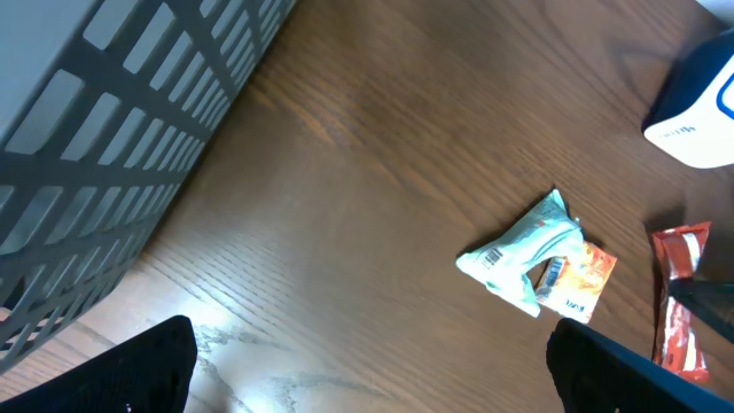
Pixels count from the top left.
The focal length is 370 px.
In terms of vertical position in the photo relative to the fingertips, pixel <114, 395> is further down.
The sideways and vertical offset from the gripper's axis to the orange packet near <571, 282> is 198 mm to the right and 153 mm down.
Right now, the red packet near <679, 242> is 438 mm from the gripper tips.
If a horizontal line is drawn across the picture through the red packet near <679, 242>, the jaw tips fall below it.
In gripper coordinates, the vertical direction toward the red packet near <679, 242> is down.
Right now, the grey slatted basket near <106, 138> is 130 mm from the gripper tips.
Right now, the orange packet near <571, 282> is 335 mm from the gripper tips.
